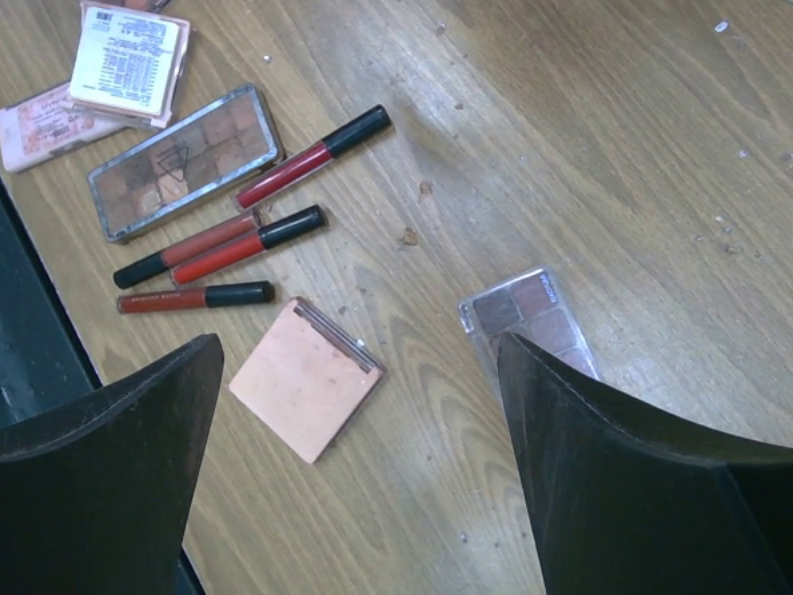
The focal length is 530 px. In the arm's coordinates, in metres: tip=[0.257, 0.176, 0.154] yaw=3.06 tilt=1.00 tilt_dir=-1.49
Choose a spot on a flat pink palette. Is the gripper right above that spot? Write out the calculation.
Flat pink palette: pixel (28, 130)
Where the gripper would land: (432, 339)
Gap right in the image ≈ -0.272 m
Gap up in the image ≈ 0.144 m
Image right, in the arm's axes = (cos(yaw), sin(yaw)) = (cos(3.06), sin(3.06)) = (-0.997, 0.082)
Image up, in the arm's axes = (-sin(yaw), cos(yaw)) = (-0.082, -0.997)
Move = gap right × image right + gap up × image up = -0.272 × (-0.997, 0.082) + 0.144 × (-0.082, -0.997) = (0.259, -0.166) m
Goal = tip + move = (0.257, 0.176) + (0.259, -0.166) = (0.516, 0.010) m
Distance to move = √(0.259² + (-0.166)²) = 0.308 m
Lined up (within 0.02 m)? 0.308 ≥ 0.02, so no
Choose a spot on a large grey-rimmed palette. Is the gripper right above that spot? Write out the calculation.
Large grey-rimmed palette: pixel (186, 160)
Where the gripper would land: (432, 339)
Gap right in the image ≈ -0.147 m
Gap up in the image ≈ 0.110 m
Image right, in the arm's axes = (cos(yaw), sin(yaw)) = (cos(3.06), sin(3.06)) = (-0.997, 0.082)
Image up, in the arm's axes = (-sin(yaw), cos(yaw)) = (-0.082, -0.997)
Move = gap right × image right + gap up × image up = -0.147 × (-0.997, 0.082) + 0.110 × (-0.082, -0.997) = (0.138, -0.122) m
Goal = tip + move = (0.257, 0.176) + (0.138, -0.122) = (0.395, 0.054) m
Distance to move = √(0.138² + (-0.122)²) = 0.184 m
Lined up (within 0.02 m)? 0.184 ≥ 0.02, so no
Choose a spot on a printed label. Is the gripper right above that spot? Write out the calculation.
Printed label: pixel (130, 63)
Where the gripper would land: (432, 339)
Gap right in the image ≈ -0.182 m
Gap up in the image ≈ 0.173 m
Image right, in the arm's axes = (cos(yaw), sin(yaw)) = (cos(3.06), sin(3.06)) = (-0.997, 0.082)
Image up, in the arm's axes = (-sin(yaw), cos(yaw)) = (-0.082, -0.997)
Move = gap right × image right + gap up × image up = -0.182 × (-0.997, 0.082) + 0.173 × (-0.082, -0.997) = (0.167, -0.187) m
Goal = tip + move = (0.257, 0.176) + (0.167, -0.187) = (0.424, -0.011) m
Distance to move = √(0.167² + (-0.187)²) = 0.251 m
Lined up (within 0.02 m)? 0.251 ≥ 0.02, so no
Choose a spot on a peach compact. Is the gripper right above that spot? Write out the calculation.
Peach compact: pixel (306, 379)
Where the gripper would land: (432, 339)
Gap right in the image ≈ -0.069 m
Gap up in the image ≈ -0.021 m
Image right, in the arm's axes = (cos(yaw), sin(yaw)) = (cos(3.06), sin(3.06)) = (-0.997, 0.082)
Image up, in the arm's axes = (-sin(yaw), cos(yaw)) = (-0.082, -0.997)
Move = gap right × image right + gap up × image up = -0.069 × (-0.997, 0.082) + (-0.021) × (-0.082, -0.997) = (0.071, 0.015) m
Goal = tip + move = (0.257, 0.176) + (0.071, 0.015) = (0.328, 0.191) m
Distance to move = √(0.071² + 0.015²) = 0.073 m
Lined up (within 0.02 m)? 0.073 ≥ 0.02, so no
